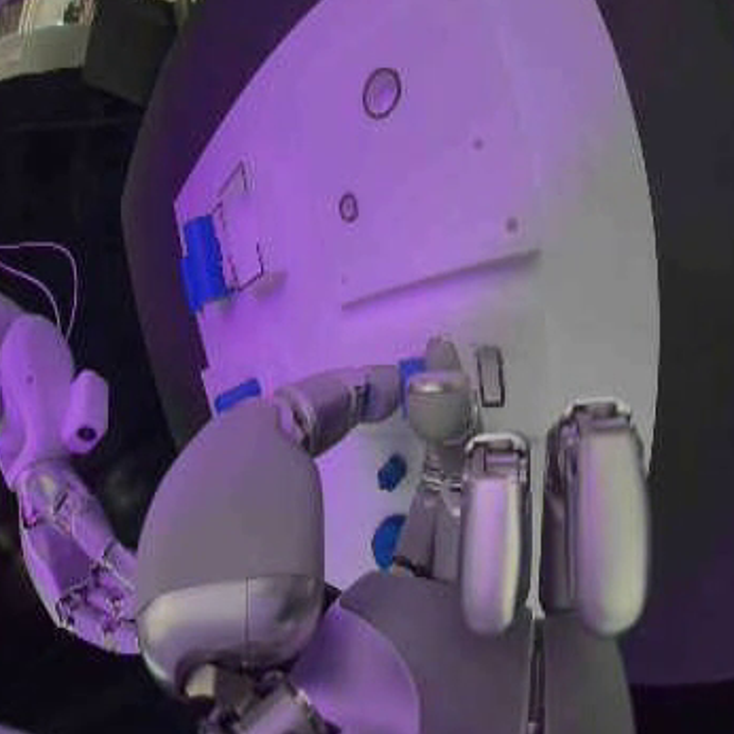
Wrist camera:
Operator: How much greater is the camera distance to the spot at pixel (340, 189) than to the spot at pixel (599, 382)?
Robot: The spot at pixel (340, 189) is farther by 5.0 cm.
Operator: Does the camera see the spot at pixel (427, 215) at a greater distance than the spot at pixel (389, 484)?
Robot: No
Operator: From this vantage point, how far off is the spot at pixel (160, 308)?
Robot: It's about 37.8 cm away.
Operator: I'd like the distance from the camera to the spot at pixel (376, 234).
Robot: Somewhere near 14.1 cm.
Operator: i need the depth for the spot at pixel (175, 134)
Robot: 26.3 cm from the camera.
